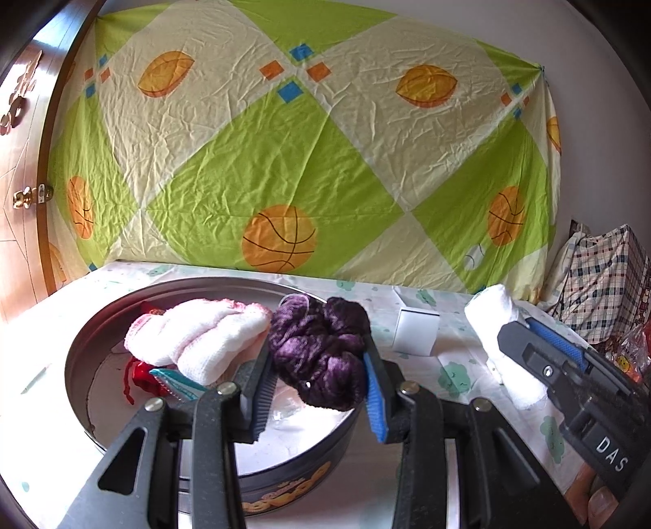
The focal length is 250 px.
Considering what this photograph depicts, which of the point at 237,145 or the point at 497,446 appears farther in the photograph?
the point at 237,145

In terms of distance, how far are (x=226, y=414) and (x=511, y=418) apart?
0.943 ft

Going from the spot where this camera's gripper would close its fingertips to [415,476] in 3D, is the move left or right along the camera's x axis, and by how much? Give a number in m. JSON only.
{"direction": "right", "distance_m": 0.023}

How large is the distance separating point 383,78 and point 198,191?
0.427 metres

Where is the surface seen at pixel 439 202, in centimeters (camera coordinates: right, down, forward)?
(25.7, -16.2, 46.5)

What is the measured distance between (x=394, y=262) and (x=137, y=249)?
0.592m

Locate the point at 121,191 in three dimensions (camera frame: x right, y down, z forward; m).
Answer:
(-0.440, -0.193, 0.401)

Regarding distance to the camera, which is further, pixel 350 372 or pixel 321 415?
pixel 321 415

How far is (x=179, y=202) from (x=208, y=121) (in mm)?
171

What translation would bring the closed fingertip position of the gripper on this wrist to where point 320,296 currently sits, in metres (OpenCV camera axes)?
(0.005, -0.001, 0.319)

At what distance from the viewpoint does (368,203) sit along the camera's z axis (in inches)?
17.83

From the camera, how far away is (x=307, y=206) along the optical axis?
44.8 centimetres

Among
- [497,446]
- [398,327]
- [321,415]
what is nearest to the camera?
[497,446]

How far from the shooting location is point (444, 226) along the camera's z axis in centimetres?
49.6

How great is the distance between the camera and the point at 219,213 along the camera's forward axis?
17.45 inches

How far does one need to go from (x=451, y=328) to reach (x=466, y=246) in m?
0.244

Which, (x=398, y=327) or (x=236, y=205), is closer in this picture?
(x=398, y=327)

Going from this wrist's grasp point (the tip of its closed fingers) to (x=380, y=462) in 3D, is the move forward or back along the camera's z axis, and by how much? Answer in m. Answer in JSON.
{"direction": "forward", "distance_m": 0.021}

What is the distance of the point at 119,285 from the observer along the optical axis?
14.45 inches

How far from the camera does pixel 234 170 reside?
413 millimetres

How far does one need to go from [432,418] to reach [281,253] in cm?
45.1

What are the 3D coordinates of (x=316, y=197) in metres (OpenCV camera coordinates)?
(-0.004, -0.149, 0.442)

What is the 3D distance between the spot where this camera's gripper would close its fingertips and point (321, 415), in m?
0.090

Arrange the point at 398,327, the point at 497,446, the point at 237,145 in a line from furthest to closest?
the point at 237,145 → the point at 398,327 → the point at 497,446

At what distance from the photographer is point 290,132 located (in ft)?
1.293

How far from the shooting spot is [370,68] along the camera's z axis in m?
0.349

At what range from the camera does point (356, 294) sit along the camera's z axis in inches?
18.84
